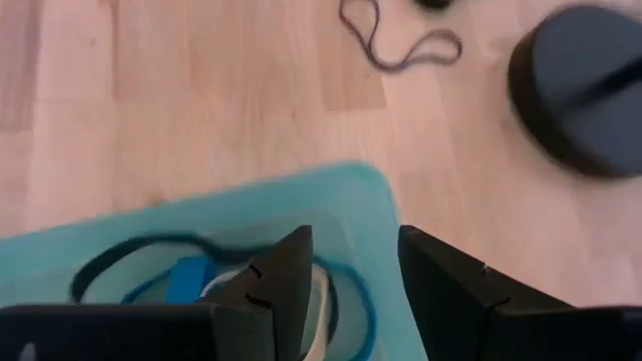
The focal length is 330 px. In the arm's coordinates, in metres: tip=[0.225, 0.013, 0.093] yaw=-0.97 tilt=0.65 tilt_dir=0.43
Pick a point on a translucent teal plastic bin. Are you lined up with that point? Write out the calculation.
Translucent teal plastic bin: pixel (335, 199)
Going straight down, the gripper lands at: (318, 255)
Gap right in the image ≈ 0.012 m
Gap up in the image ≈ 0.038 m
Image right, in the arm's axes = (cos(yaw), sin(yaw)) = (cos(-0.97), sin(-0.97)) = (0.565, -0.825)
Image up, in the arm's axes = (-sin(yaw), cos(yaw)) = (0.825, 0.565)
Move = gap right × image right + gap up × image up = 0.012 × (0.565, -0.825) + 0.038 × (0.825, 0.565) = (0.038, 0.012) m
Target = tip + move = (0.225, 0.013) + (0.038, 0.012) = (0.263, 0.025) m
Distance to move = √(0.038² + 0.012²) = 0.040 m
Lined up (within 0.02 m)? 0.040 ≥ 0.02, so no
